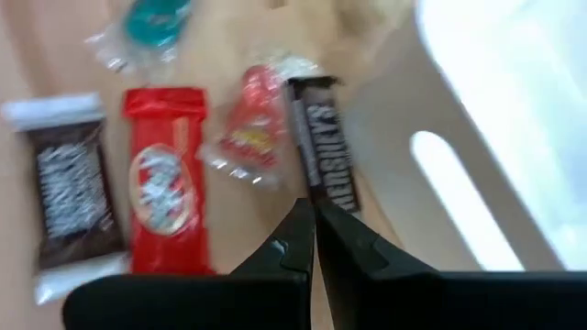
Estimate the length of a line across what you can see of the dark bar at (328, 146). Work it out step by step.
True size ≈ 2.5 cm
Endpoints: (299, 151), (346, 143)
Apparent size = √((346 − 299)² + (151 − 143)²) = 48 px
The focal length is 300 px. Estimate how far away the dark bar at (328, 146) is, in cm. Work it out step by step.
Distance = focal length × true size ÷ apparent size = 300 × 2.5 ÷ 48 = 15.6 cm
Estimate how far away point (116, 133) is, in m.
0.135
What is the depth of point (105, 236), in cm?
12.1
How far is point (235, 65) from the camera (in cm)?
15.7
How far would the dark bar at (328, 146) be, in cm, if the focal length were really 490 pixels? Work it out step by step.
Distance = focal length × true size ÷ apparent size = 490 × 2.5 ÷ 48 = 25.5 cm
